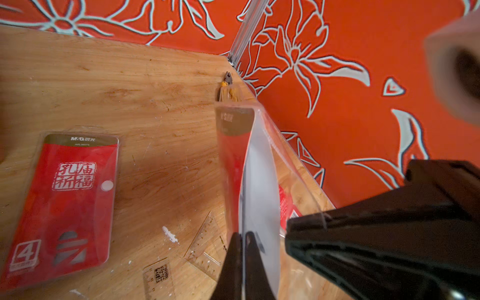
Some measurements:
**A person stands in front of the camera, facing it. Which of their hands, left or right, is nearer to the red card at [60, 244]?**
right

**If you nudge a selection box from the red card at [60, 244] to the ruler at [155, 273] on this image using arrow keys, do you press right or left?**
right

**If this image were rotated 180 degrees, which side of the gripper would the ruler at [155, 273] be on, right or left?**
right

